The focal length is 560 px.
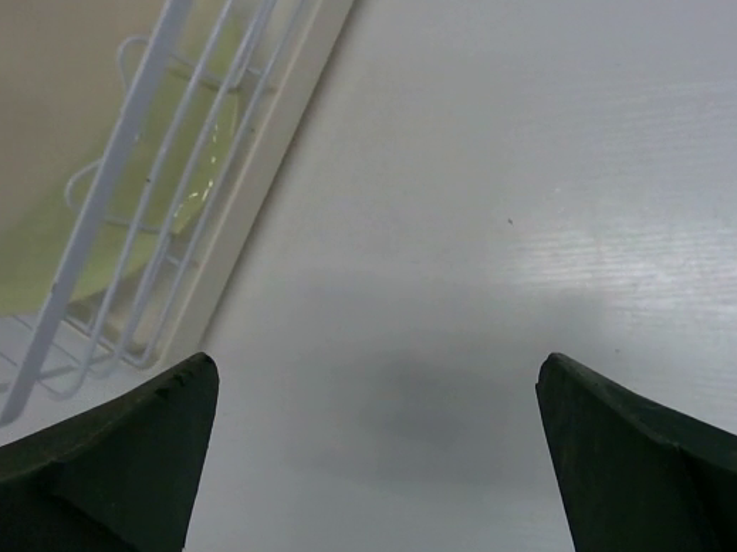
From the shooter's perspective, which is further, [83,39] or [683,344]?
[683,344]

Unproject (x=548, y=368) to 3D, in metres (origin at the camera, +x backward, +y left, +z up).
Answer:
(-0.138, -0.045, -0.023)

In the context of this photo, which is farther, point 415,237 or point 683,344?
point 415,237

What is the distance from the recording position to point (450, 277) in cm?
30.1

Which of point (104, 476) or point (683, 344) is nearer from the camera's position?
point (104, 476)

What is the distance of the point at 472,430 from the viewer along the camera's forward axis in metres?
0.294

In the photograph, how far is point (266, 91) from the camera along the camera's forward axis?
0.293 meters

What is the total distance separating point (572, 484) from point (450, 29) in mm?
261

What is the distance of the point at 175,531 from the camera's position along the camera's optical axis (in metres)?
0.119

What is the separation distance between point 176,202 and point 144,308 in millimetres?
68

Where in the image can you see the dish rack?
(135, 148)

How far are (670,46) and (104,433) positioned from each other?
11.69 inches

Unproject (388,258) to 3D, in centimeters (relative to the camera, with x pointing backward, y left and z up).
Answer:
(-31.3, -1.1, 1.0)

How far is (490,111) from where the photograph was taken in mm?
298

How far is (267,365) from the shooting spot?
336 millimetres

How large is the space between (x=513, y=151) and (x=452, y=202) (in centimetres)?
4.2

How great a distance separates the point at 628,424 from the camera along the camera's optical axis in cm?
9.2

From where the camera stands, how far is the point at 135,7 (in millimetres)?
245
